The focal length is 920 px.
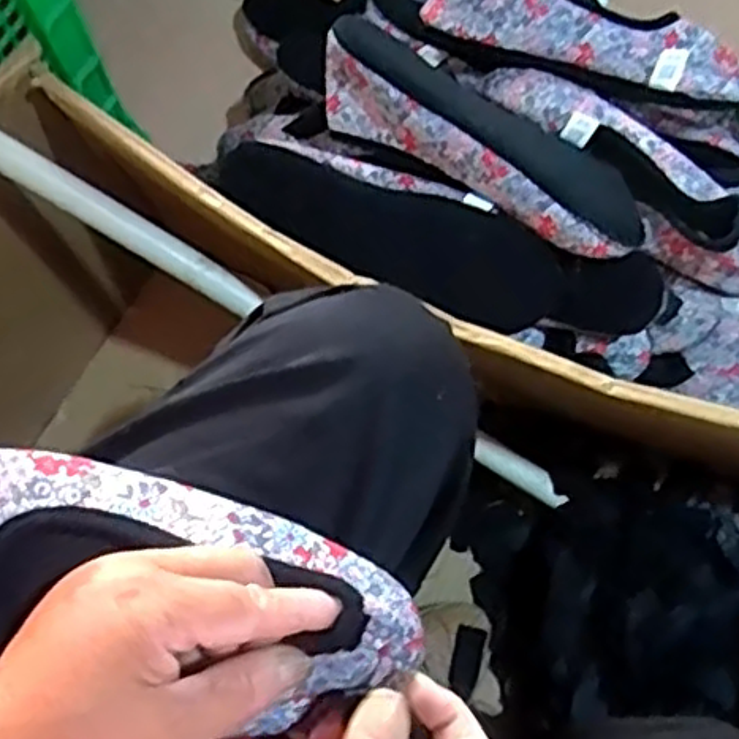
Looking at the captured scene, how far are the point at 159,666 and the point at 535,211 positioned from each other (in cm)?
42.5

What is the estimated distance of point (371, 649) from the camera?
35.3 cm

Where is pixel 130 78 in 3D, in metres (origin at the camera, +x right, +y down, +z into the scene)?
(-0.249, -0.304, 0.976)

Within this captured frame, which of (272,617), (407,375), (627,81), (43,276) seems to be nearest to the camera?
(272,617)

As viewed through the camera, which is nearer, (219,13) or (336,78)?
(336,78)

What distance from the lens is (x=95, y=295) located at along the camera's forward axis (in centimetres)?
84.2

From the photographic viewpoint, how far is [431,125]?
635 mm

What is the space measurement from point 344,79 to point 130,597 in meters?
0.469

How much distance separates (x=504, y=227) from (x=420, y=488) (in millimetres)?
269

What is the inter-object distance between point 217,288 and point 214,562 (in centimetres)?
37.5

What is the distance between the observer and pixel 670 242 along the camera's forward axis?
0.686 metres

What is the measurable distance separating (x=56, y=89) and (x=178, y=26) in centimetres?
37.4

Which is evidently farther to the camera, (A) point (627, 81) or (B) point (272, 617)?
(A) point (627, 81)

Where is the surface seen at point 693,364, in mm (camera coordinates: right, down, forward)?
(262, -4, 736)

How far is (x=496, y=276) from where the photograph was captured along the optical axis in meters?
0.659

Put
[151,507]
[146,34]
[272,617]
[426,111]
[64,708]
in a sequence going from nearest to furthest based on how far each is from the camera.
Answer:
[64,708]
[272,617]
[151,507]
[426,111]
[146,34]

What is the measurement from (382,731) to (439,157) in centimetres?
43.0

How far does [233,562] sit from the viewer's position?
1.094 ft

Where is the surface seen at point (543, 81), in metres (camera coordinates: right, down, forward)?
(0.131, -0.216, 0.691)

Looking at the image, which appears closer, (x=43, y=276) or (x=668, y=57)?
(x=668, y=57)

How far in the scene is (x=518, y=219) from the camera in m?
0.637

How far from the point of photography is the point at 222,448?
40.7 centimetres

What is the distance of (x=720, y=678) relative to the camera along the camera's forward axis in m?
0.684
